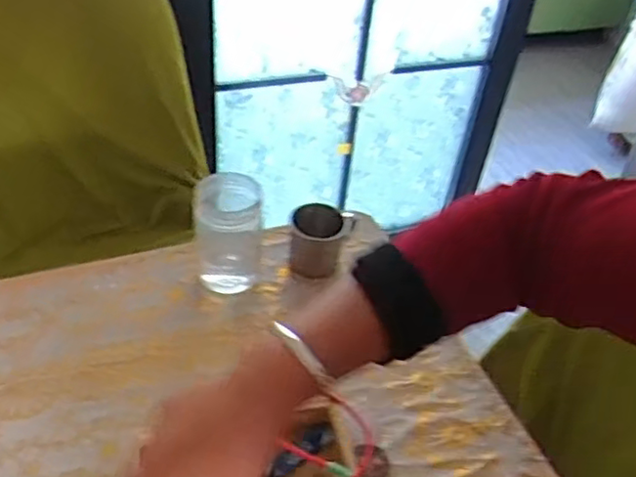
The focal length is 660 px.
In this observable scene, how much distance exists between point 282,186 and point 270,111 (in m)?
0.216

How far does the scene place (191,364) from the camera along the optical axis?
2.432 feet

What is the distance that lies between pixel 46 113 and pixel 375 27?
77.0 centimetres

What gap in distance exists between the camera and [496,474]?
2.202 ft

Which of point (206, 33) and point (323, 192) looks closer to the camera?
point (206, 33)

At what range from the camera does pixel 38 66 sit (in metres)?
1.144

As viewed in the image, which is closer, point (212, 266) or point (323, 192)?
point (212, 266)

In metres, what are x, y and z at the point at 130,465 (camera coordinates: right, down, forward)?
(-0.184, 0.223, 0.644)

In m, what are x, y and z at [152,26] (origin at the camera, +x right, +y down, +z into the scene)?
(-0.295, -0.378, 1.173)

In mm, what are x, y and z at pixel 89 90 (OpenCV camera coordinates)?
(-414, -268, 1189)

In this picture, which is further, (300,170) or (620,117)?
(620,117)

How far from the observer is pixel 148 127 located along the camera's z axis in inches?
49.29

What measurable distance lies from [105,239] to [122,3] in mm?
465

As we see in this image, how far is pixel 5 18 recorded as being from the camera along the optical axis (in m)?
1.096

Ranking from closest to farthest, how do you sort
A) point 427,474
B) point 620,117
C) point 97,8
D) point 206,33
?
point 427,474 < point 97,8 < point 206,33 < point 620,117

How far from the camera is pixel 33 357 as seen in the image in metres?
0.733

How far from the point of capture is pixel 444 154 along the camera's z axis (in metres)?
1.900

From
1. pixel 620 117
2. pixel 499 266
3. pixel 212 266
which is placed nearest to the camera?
pixel 499 266

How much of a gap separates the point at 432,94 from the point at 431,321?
1.394 metres

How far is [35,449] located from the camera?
654mm

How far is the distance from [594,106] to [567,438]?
2.152 metres

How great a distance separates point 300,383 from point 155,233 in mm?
1048

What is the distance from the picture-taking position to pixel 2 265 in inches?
50.51
